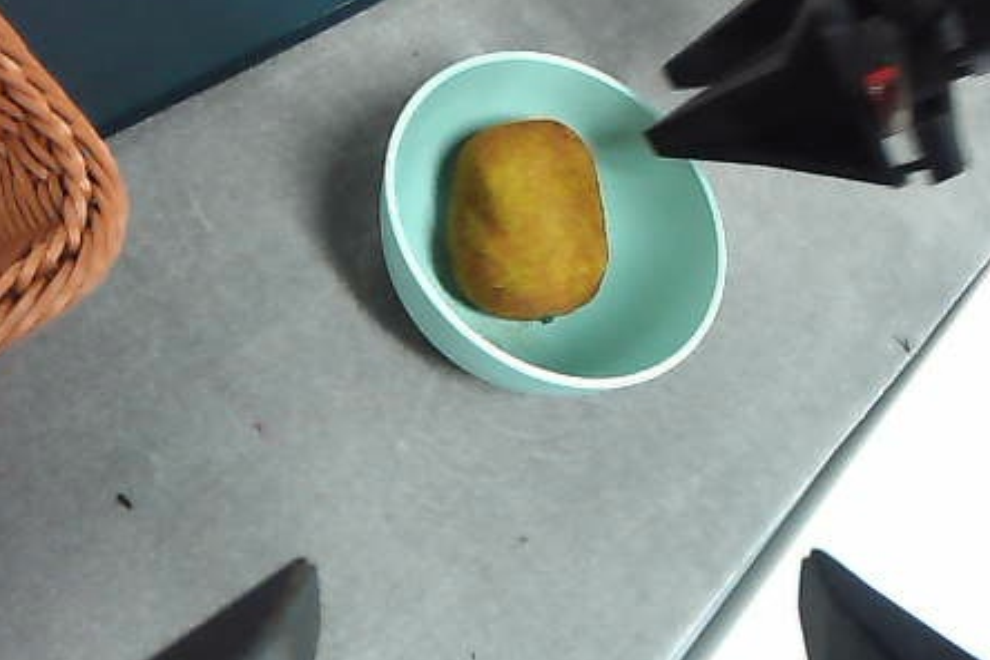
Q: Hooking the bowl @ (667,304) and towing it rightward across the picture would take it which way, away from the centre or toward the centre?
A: away from the centre
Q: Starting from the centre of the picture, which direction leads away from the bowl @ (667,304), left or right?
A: left
